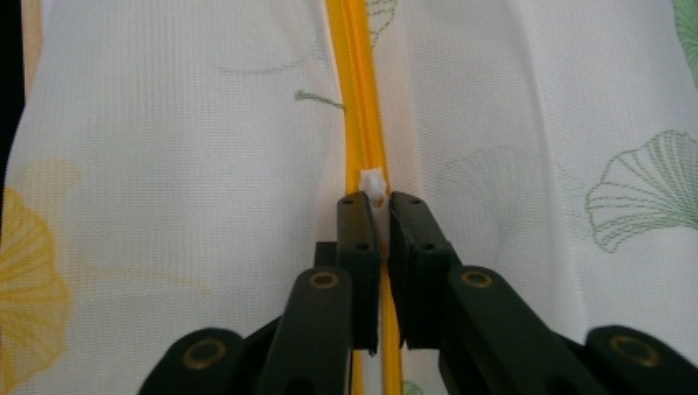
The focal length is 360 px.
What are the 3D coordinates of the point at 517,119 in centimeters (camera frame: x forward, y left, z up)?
(13.4, -6.4, 2.9)

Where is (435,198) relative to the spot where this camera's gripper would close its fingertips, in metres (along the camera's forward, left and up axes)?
(0.013, -0.022, 0.006)

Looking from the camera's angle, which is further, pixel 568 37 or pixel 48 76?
pixel 568 37

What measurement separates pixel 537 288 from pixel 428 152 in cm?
6.2

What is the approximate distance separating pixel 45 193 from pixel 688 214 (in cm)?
22.5

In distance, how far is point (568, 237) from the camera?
13.1 centimetres

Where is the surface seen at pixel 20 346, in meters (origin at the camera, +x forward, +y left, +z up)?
(0.100, 0.092, -0.042)

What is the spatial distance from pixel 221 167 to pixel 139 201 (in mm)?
27

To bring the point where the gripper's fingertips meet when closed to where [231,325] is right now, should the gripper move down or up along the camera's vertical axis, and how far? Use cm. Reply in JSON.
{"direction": "down", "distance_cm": 3.3}

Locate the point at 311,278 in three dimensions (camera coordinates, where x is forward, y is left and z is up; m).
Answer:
(0.064, 0.006, -0.015)

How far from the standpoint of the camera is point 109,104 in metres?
0.112

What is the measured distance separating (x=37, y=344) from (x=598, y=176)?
0.633 feet

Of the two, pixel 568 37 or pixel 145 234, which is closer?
pixel 145 234

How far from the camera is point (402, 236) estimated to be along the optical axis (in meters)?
0.077

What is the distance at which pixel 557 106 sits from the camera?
137 millimetres

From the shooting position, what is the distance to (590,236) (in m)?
0.132

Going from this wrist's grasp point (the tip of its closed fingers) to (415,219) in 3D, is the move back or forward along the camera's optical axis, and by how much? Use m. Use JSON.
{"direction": "back", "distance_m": 0.031}

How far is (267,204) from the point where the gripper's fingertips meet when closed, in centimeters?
3.6

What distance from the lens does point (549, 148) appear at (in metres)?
0.134

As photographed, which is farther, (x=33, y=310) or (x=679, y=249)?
(x=679, y=249)

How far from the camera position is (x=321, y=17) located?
0.127 meters

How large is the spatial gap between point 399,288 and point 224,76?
8.9 cm

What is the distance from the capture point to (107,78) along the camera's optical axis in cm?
11.3

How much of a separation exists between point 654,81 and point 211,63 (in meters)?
0.172

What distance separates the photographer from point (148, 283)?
10.7 cm
